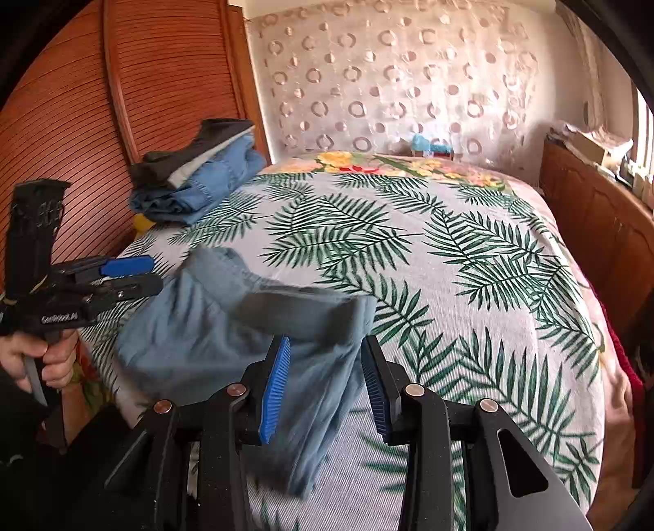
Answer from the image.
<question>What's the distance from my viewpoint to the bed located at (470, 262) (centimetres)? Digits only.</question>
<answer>24.2</answer>
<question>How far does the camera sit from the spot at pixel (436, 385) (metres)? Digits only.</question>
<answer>0.156</answer>
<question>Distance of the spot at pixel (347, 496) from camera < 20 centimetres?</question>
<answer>Yes</answer>
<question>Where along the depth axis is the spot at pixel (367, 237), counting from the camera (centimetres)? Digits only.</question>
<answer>29.4</answer>
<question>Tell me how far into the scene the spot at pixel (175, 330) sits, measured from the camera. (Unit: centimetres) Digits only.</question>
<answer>20.4</answer>
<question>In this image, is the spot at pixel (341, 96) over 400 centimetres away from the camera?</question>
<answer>No</answer>
